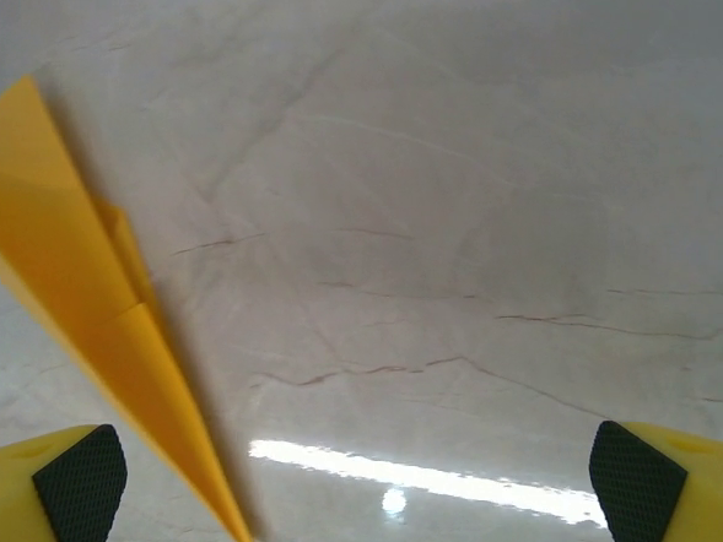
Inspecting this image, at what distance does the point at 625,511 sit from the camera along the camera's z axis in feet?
0.28

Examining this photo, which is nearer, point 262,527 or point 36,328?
point 262,527

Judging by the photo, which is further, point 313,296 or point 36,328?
point 36,328

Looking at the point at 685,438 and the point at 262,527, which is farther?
the point at 262,527

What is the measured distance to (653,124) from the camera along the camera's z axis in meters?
0.12

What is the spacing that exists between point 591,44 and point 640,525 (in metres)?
0.11

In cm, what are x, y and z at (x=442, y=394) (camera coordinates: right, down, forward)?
(2.3, 3.6, 14.0)

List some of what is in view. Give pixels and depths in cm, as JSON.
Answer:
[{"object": "paper plane", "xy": [74, 290], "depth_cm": 18.1}]

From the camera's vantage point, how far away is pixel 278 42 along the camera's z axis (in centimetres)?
14.7

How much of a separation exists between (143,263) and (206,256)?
28 millimetres

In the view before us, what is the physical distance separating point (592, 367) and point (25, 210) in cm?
20.6

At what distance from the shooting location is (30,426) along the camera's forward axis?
0.659 ft

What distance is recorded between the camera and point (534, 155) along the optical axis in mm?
126

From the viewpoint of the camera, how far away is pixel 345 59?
0.14m

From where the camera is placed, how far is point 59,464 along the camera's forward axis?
7.4cm

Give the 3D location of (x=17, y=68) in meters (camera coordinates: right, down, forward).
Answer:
(-0.136, -0.081, 0.185)

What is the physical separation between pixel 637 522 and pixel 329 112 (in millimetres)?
123

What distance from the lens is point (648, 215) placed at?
119 mm
